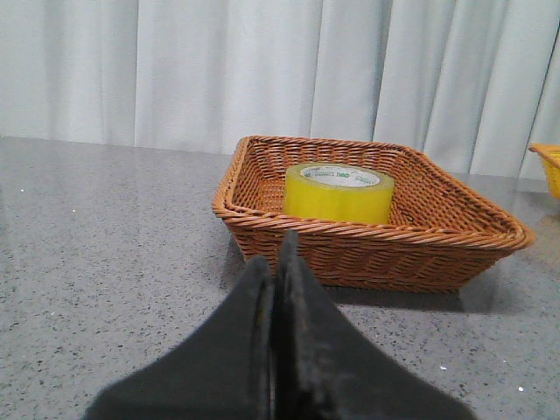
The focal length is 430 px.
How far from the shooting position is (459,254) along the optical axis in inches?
12.22

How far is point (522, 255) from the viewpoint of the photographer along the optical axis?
0.446 meters

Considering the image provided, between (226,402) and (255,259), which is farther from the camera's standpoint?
(255,259)

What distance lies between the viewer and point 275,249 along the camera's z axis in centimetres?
31.5

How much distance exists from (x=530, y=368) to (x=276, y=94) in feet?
1.914

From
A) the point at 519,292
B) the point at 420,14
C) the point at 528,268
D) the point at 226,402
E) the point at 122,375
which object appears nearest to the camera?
the point at 226,402

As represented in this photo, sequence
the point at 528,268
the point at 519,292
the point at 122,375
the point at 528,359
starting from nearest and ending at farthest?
the point at 122,375, the point at 528,359, the point at 519,292, the point at 528,268

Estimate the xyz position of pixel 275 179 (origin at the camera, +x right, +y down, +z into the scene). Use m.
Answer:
(-0.008, -0.015, 0.605)

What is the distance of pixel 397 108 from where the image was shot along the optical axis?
0.761 metres

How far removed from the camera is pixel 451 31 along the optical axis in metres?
0.724

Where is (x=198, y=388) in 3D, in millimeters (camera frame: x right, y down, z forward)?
(-11, 26, 56)

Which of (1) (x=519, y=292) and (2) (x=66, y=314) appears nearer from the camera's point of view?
(2) (x=66, y=314)

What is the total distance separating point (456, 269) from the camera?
32.8cm

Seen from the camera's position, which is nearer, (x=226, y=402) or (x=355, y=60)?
(x=226, y=402)

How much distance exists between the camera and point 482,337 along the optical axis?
0.988 ft

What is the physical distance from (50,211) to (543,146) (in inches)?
26.24

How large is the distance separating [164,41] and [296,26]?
0.221 m

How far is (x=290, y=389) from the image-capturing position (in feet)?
0.237

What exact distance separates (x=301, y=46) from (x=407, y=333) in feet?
1.818

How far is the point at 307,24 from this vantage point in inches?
28.28

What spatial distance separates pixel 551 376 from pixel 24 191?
1.799 ft

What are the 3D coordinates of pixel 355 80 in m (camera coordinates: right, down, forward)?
(0.131, -0.193, 0.751)

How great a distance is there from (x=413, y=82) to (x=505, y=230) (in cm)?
46.6
